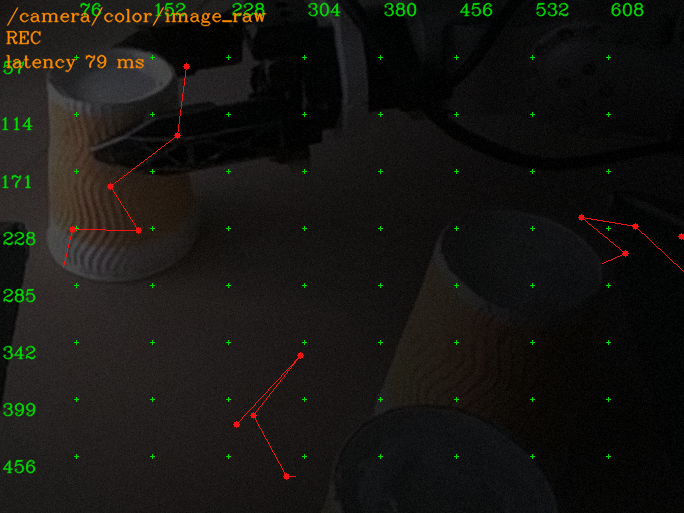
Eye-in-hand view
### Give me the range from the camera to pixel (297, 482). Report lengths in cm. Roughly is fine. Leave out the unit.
29

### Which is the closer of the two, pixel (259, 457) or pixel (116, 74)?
pixel (259, 457)

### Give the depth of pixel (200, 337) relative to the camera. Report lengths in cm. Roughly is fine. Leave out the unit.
34

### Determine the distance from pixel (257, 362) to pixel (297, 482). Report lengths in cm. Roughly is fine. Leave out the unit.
6

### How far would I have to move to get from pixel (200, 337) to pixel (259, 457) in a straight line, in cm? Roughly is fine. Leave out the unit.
6

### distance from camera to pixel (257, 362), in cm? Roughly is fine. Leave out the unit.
33

